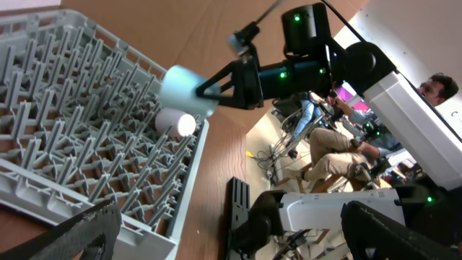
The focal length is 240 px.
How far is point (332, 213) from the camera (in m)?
0.41
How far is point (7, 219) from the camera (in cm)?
32.4
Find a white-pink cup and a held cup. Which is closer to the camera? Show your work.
White-pink cup: pixel (177, 123), depth ~ 55.6 cm
Held cup: pixel (183, 88), depth ~ 38.8 cm
Depths: 38.8 < 55.6
Closer: held cup
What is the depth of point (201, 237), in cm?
49.7
